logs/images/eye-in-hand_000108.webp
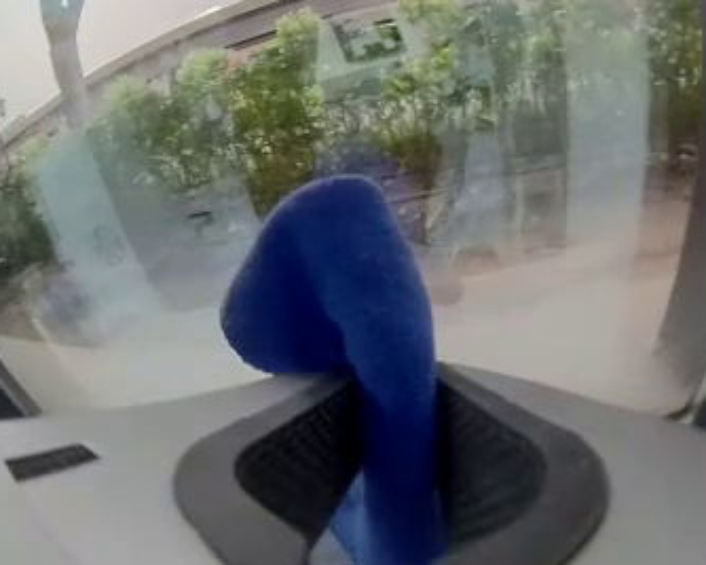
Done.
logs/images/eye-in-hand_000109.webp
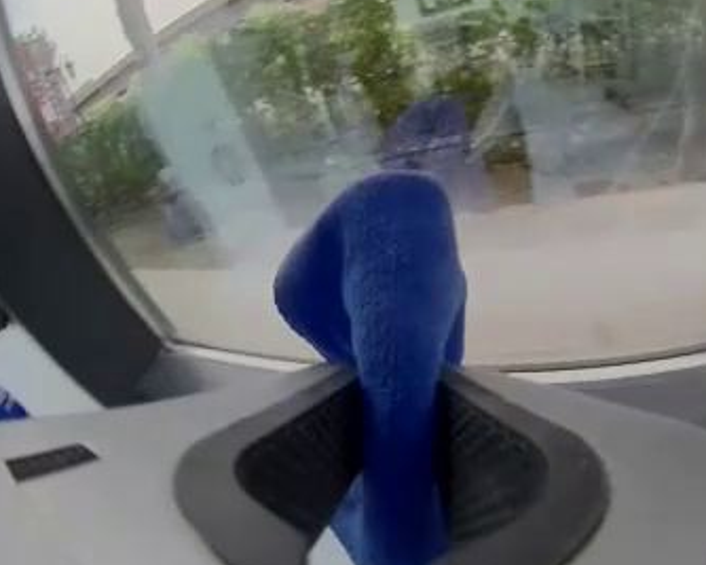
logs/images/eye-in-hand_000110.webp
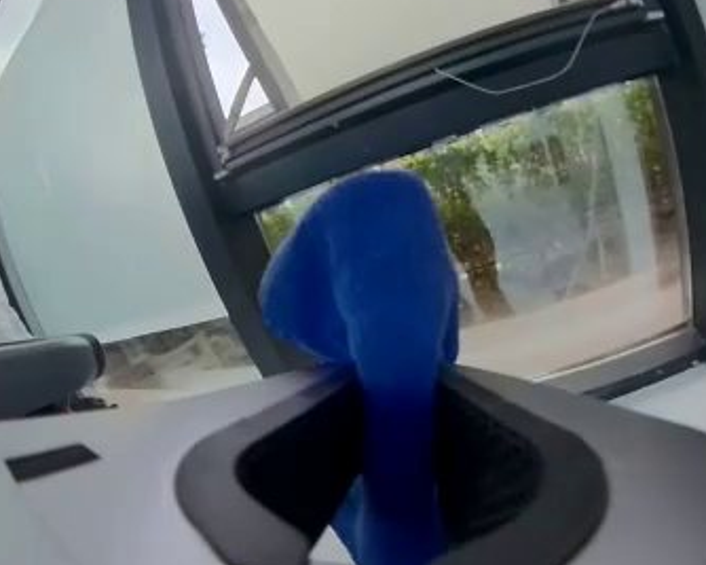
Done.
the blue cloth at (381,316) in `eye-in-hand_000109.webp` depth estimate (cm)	9.7
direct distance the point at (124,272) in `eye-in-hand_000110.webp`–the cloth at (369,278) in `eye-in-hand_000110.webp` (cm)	110.8
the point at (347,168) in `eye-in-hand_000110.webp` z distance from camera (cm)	50.0
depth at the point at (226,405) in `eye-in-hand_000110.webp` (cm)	8.0
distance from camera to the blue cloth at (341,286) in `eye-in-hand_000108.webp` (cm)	9.8
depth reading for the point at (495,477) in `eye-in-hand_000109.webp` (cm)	7.3
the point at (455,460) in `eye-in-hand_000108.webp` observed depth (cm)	9.1
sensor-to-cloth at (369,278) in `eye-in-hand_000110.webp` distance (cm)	9.8
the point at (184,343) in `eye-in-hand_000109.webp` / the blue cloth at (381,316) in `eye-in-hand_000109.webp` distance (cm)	42.8
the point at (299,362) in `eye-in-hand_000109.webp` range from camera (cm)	36.1
